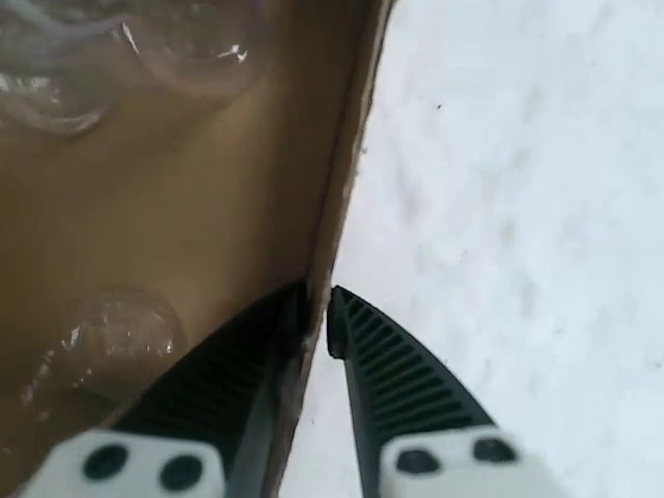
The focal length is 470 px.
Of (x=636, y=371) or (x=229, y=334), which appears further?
(x=636, y=371)

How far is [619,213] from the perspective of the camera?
14.8 centimetres

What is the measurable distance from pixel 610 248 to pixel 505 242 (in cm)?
3.3

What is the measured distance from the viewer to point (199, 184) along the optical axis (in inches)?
6.20

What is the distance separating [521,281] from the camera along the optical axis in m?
0.15

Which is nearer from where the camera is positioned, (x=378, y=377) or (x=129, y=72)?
(x=378, y=377)

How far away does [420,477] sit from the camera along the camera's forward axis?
7.4 cm

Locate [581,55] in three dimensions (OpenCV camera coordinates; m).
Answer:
(0.071, -0.058, 0.140)

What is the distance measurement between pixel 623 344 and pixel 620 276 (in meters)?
0.02

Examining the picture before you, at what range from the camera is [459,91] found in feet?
0.46

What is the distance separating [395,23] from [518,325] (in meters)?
0.10

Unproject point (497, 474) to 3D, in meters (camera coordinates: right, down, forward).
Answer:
(0.025, 0.035, 0.074)

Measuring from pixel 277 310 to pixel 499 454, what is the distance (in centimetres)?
6.8

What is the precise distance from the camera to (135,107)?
150 mm

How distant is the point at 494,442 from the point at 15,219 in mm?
150

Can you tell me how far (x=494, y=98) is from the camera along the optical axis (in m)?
0.14

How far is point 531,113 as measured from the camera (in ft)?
0.47

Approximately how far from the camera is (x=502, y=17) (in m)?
0.14

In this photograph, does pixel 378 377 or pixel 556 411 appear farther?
pixel 556 411

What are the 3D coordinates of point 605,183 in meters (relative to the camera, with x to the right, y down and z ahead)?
(0.082, -0.021, 0.146)
